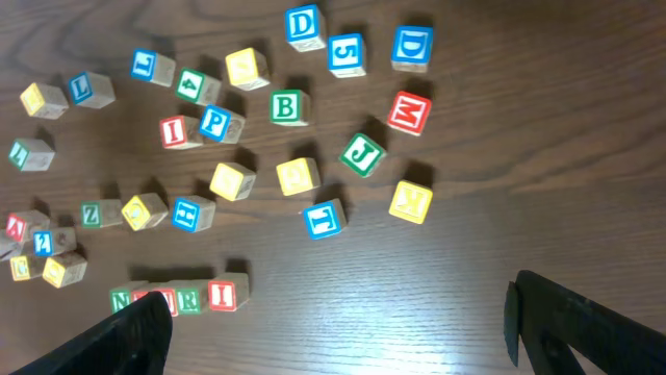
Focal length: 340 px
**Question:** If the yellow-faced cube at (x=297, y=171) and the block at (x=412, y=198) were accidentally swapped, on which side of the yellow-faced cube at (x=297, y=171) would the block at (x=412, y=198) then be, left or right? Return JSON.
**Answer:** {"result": "left"}

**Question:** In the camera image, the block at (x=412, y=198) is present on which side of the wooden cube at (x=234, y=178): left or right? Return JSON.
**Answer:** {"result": "right"}

